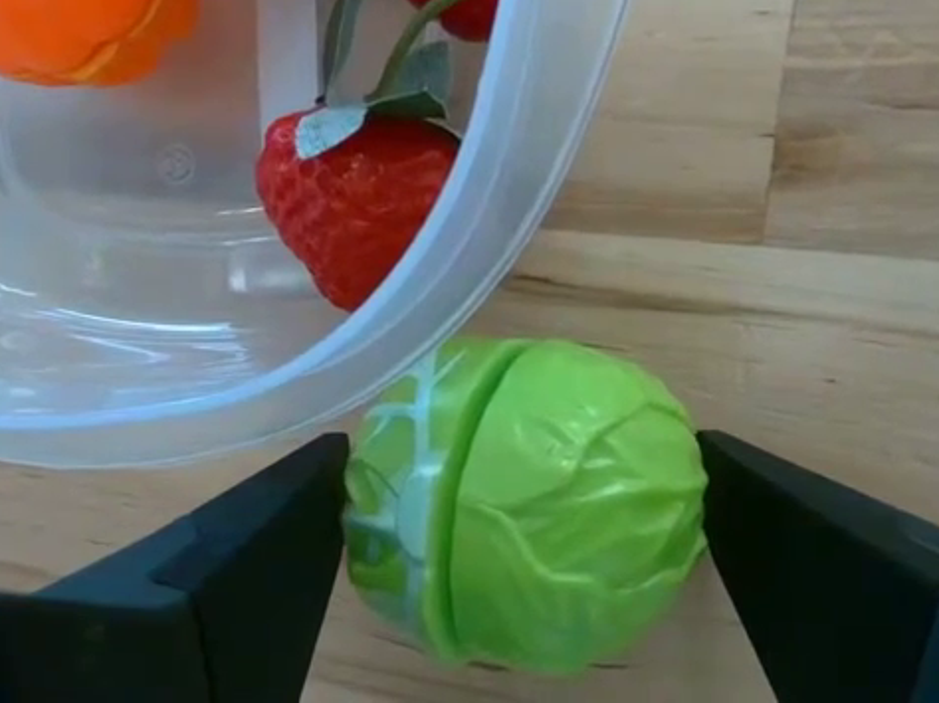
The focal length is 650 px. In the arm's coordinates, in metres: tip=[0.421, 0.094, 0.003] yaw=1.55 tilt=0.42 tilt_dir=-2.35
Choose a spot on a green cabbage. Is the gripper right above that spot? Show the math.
Green cabbage: pixel (521, 500)
Where the gripper would land: (532, 460)
Error right in the picture ≈ 0.004 m
Error up in the picture ≈ 0.001 m
Picture right, in the arm's axes = (cos(yaw), sin(yaw)) = (cos(1.55), sin(1.55)) = (0.021, 1.000)
Picture up, in the arm's axes = (-sin(yaw), cos(yaw)) = (-1.000, 0.021)
Move = error right × picture right + error up × picture up = 0.004 × (0.021, 1.000) + 0.001 × (-1.000, 0.021) = (-0.001, 0.004) m
Target = tip + move = (0.421, 0.094) + (-0.001, 0.004) = (0.420, 0.098) m
Distance to move = √((-0.001)² + 0.004²) = 0.004 m
Lined up (within 0.02 m)? 0.004 < 0.02, so yes
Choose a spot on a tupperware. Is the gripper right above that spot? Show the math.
Tupperware: pixel (121, 387)
Where the gripper would land: (532, 460)
Error right in the picture ≈ -0.091 m
Error up in the picture ≈ 0.008 m
Picture right, in the arm's axes = (cos(yaw), sin(yaw)) = (cos(1.55), sin(1.55)) = (0.021, 1.000)
Picture up, in the arm's axes = (-sin(yaw), cos(yaw)) = (-1.000, 0.021)
Move = error right × picture right + error up × picture up = -0.091 × (0.021, 1.000) + 0.008 × (-1.000, 0.021) = (-0.010, -0.091) m
Target = tip + move = (0.421, 0.094) + (-0.010, -0.091) = (0.411, 0.003) m
Distance to move = √((-0.010)² + (-0.091)²) = 0.092 m
Lined up (within 0.02 m)? 0.092 ≥ 0.02, so no
